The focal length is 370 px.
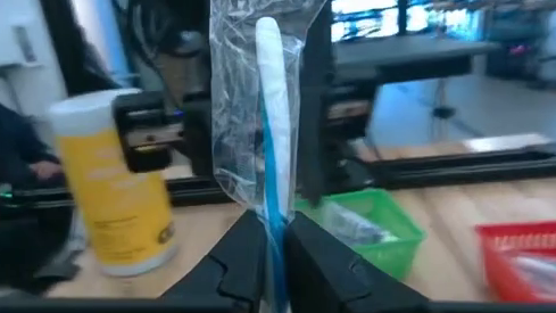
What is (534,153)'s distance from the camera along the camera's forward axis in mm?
613

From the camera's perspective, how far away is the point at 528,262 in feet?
1.133

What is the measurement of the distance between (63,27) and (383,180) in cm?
51.7

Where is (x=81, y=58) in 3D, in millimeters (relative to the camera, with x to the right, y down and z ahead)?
(-280, -139, 502)

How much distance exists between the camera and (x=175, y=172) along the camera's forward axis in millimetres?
703

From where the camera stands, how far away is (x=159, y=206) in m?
0.437

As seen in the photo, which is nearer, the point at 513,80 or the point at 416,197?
the point at 416,197

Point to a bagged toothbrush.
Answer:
(264,125)

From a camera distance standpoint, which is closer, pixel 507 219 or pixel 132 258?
pixel 132 258

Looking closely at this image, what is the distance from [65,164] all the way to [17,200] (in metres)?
0.338

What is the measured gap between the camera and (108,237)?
41.6 centimetres

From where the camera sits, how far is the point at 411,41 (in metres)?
1.094

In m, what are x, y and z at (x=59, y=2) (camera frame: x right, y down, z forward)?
(-0.297, -0.210, 0.478)

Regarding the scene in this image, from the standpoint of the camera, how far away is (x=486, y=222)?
482mm

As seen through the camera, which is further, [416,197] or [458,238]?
[416,197]

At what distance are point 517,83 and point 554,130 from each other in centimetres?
169.8

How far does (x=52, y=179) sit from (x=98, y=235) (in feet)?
1.134

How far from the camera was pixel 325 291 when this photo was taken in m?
0.067
